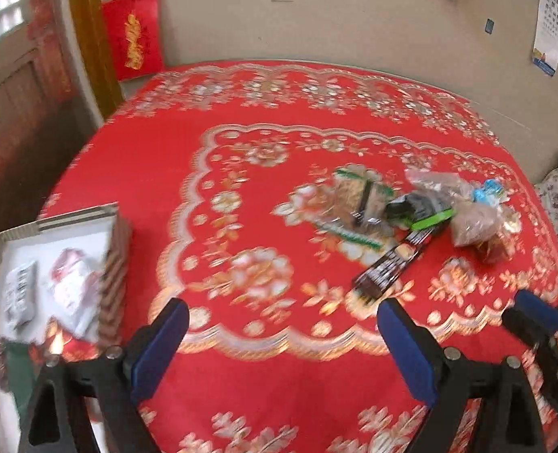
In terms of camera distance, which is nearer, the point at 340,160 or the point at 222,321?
the point at 222,321

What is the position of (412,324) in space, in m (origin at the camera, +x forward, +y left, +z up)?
(0.083, -0.053, -0.039)

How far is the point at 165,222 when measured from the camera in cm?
22.2

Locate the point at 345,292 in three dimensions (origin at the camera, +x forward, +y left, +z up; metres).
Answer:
(0.190, -0.053, -0.053)

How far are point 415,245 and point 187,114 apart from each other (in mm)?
355

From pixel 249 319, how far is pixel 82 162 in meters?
0.336

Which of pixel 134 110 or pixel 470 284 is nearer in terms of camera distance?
pixel 470 284

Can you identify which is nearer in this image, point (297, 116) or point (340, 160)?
point (340, 160)

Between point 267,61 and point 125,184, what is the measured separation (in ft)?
1.446

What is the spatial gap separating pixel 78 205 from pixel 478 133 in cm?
71.9

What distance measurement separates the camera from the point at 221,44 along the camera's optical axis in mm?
472

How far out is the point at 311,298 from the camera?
0.186m

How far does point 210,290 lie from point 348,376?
0.409 ft

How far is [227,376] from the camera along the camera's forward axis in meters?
0.149

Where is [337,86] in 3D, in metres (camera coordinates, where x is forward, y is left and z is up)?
(0.414, -0.111, 0.271)

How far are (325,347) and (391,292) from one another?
74mm

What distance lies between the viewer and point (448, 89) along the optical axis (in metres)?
0.512

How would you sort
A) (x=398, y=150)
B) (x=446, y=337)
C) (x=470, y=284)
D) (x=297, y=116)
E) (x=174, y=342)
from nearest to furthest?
(x=174, y=342)
(x=446, y=337)
(x=470, y=284)
(x=398, y=150)
(x=297, y=116)

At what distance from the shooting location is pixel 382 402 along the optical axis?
0.451ft

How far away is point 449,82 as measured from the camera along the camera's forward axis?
49.2cm

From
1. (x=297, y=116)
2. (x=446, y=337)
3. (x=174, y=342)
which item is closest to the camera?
(x=174, y=342)

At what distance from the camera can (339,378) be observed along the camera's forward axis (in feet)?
0.493

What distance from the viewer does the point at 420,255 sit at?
20.7cm
